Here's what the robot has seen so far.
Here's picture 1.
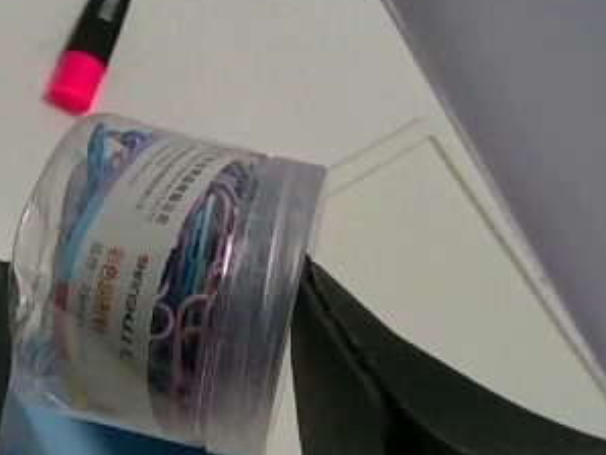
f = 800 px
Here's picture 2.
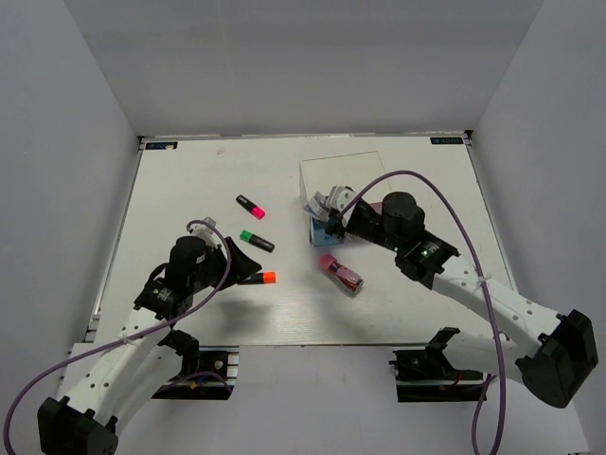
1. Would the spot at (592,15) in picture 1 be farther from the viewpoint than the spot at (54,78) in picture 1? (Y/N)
Y
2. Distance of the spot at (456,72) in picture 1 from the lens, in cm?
68.6 cm
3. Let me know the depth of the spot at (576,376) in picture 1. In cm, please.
36.1 cm
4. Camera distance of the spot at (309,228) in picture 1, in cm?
14.1 cm
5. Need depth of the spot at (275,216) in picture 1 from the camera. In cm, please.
14.0 cm
